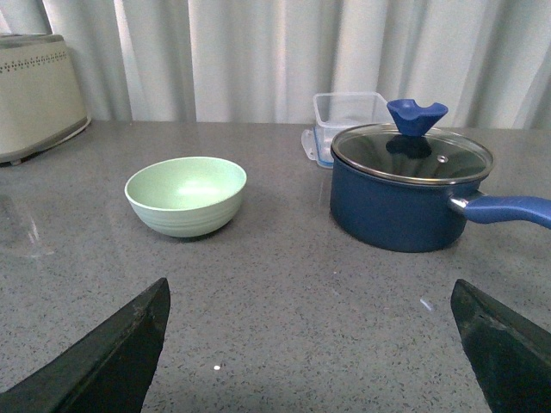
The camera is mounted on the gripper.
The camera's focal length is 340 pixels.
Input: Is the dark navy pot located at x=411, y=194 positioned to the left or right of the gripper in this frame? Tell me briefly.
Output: Right, judging by the image.
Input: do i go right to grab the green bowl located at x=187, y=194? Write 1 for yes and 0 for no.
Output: 0
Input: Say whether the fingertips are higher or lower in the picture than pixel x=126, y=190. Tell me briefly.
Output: The fingertips are lower in the picture.
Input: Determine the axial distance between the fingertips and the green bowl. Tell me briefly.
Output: Around 324mm to go.
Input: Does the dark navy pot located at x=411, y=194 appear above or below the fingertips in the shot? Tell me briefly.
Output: The dark navy pot located at x=411, y=194 appears above the fingertips in the shot.
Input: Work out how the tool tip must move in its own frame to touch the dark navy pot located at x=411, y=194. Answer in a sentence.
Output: You'd move 121mm right, 81mm down and 217mm forward.
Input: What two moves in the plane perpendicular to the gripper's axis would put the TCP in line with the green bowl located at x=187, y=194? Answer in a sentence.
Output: The gripper should go 126mm left and 138mm down.
